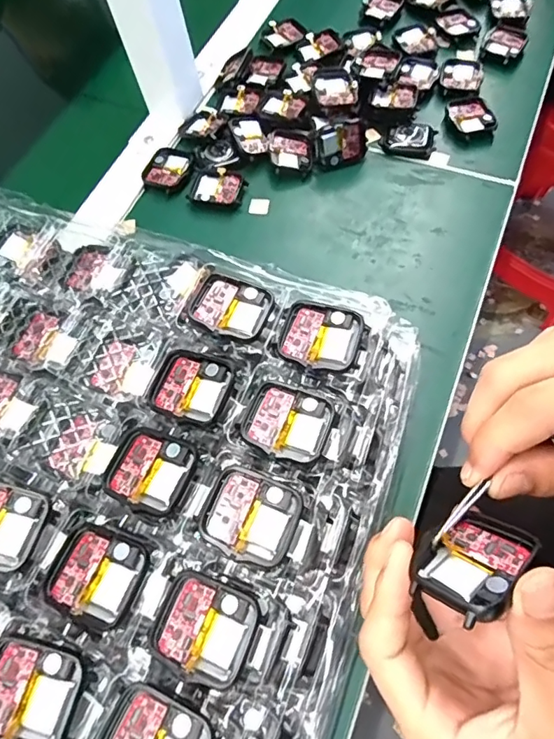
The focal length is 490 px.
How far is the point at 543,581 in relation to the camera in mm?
165

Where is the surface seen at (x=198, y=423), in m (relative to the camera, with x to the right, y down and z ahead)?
(-0.041, 0.028, 0.257)

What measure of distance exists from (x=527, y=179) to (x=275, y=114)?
0.719m

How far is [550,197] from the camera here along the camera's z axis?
1.256m

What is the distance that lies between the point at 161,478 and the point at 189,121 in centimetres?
35.8

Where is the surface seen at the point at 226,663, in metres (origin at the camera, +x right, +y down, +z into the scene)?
(-0.021, 0.124, 0.213)

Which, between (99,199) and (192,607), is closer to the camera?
(192,607)

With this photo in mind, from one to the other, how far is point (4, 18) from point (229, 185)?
1040 mm

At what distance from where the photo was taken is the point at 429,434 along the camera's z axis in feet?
1.074

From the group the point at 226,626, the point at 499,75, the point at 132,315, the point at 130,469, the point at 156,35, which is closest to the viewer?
the point at 226,626

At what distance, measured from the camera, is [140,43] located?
39.7 centimetres

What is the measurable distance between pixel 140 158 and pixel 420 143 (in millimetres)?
246

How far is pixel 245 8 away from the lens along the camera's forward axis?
3.700 ft

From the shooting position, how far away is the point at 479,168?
40.8 centimetres

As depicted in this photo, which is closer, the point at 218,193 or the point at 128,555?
the point at 128,555

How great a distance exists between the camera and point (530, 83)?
17.77 inches

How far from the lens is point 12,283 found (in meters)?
0.309

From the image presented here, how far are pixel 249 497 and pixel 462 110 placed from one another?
391 mm

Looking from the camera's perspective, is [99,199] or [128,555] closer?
[128,555]

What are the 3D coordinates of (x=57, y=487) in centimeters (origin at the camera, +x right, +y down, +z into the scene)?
(-11.2, 6.0, 25.8)

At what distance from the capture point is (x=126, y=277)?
299 mm

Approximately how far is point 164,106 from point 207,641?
0.431m

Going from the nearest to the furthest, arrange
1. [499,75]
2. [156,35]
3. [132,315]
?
[132,315]
[156,35]
[499,75]
